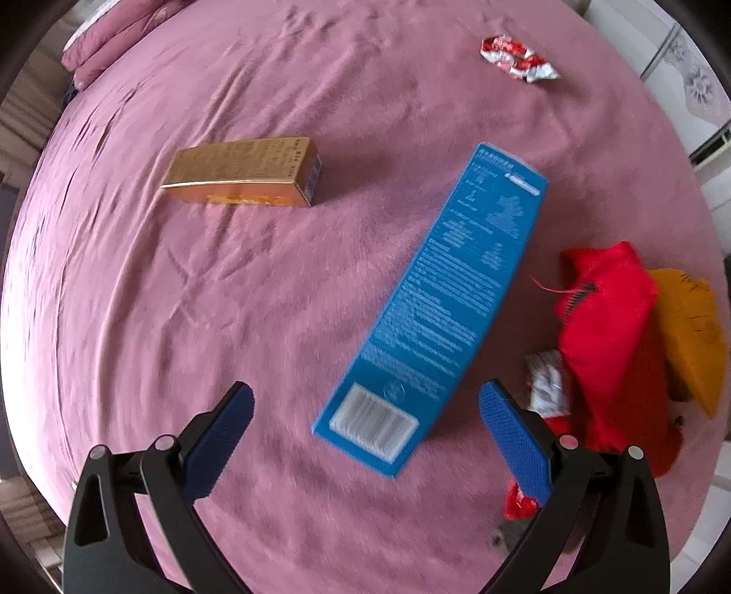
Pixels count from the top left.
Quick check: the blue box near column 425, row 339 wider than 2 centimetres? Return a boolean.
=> true
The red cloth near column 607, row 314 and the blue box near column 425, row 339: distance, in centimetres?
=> 8.3 centimetres
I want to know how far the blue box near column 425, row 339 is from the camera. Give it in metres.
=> 0.118 metres
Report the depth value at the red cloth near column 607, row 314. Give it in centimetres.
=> 8.5 centimetres
